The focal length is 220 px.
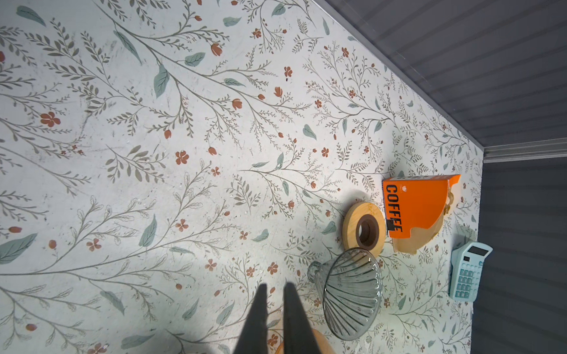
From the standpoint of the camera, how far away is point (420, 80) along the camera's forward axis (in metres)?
0.57

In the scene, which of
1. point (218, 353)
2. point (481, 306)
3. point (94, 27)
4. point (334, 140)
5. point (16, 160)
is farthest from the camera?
point (481, 306)

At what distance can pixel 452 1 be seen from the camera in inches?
15.07

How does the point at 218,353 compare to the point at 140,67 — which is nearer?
the point at 140,67

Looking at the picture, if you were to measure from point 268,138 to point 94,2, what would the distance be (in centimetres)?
25.0

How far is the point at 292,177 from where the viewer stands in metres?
0.36

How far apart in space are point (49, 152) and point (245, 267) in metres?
0.25

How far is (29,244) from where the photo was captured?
0.673ft

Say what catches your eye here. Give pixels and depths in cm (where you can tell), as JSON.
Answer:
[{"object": "orange box", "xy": [413, 205], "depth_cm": 42.3}, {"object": "wooden ring", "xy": [364, 229]}, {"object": "filters", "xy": [417, 244], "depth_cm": 43.1}, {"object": "dripper", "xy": [352, 293]}]

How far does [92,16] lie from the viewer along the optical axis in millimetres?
233

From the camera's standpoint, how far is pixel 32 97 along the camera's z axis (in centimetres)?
20.8

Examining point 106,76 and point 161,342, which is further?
point 161,342

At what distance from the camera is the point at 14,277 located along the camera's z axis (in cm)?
20.0

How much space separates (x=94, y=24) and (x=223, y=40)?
0.483ft

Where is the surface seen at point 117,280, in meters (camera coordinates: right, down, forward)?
(-0.183, 0.106, 0.240)

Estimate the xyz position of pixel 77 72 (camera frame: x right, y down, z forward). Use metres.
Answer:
(-0.221, -0.105, 0.226)

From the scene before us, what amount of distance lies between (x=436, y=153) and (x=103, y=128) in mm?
685

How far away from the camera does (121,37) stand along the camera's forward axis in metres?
0.25
